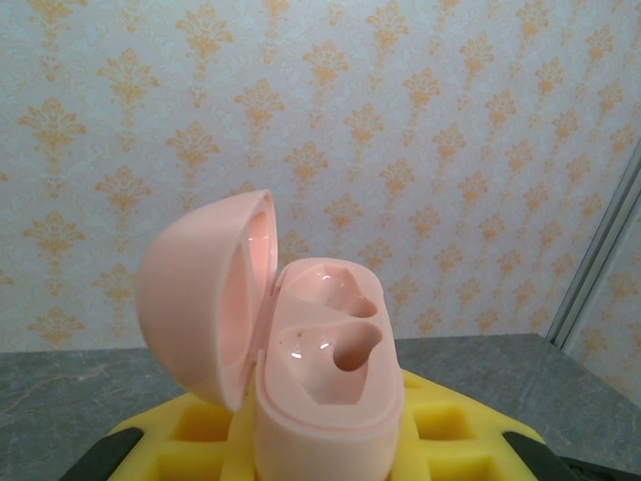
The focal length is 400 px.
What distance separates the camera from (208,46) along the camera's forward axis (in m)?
0.430

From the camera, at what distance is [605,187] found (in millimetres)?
725

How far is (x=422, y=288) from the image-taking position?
0.675 meters

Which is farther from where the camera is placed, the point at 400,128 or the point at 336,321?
the point at 400,128

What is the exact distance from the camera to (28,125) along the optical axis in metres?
0.405

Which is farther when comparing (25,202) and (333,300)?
(25,202)

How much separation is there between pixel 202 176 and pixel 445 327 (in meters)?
0.514

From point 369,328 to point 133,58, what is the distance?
1.476ft

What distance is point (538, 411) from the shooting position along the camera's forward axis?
0.588 metres

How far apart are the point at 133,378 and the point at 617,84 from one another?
85.0 centimetres

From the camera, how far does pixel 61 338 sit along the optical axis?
501 millimetres

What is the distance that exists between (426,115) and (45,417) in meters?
0.586

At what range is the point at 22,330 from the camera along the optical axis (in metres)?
0.481

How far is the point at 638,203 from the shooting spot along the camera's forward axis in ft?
2.352

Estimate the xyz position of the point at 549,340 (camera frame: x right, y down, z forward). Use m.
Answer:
(0.504, 0.213, 0.842)

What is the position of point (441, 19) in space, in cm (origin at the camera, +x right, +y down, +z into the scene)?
(16.1, -28.5, 50.3)

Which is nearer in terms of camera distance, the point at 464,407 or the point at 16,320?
the point at 464,407

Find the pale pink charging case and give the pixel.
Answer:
(327, 402)
